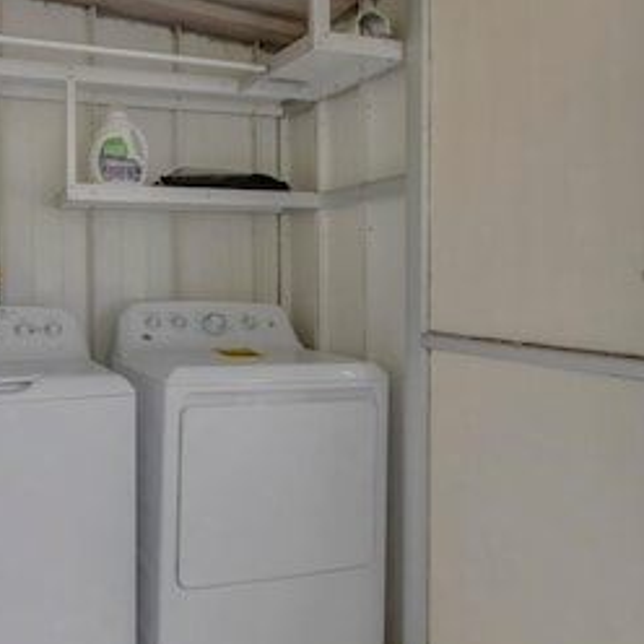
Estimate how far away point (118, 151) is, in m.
2.447
